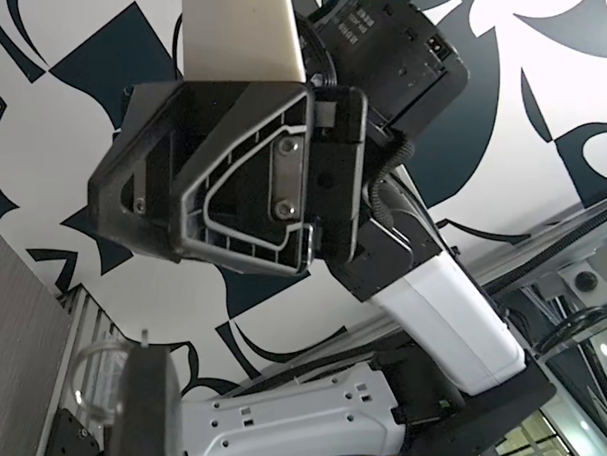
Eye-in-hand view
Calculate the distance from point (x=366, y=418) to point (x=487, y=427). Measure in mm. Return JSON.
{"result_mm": 87}
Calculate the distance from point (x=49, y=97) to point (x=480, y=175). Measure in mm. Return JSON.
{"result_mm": 553}
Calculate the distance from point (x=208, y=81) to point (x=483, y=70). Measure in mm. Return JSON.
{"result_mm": 570}
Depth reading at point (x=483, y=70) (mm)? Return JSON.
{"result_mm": 734}
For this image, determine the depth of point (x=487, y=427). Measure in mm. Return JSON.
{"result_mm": 495}
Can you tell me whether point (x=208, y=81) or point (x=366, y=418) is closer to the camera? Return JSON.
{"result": "point (x=208, y=81)"}
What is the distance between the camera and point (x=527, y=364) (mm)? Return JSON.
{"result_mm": 499}
